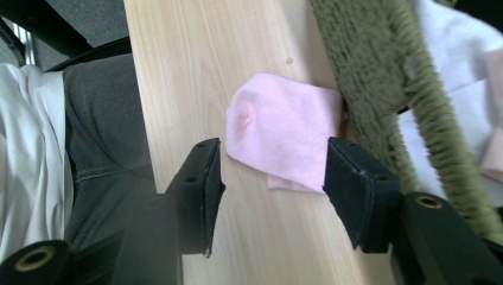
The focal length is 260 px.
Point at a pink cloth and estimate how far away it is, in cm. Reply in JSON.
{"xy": [284, 112], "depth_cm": 21.4}
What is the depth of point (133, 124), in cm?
35.2
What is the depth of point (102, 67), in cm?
36.1
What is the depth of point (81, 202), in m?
0.329
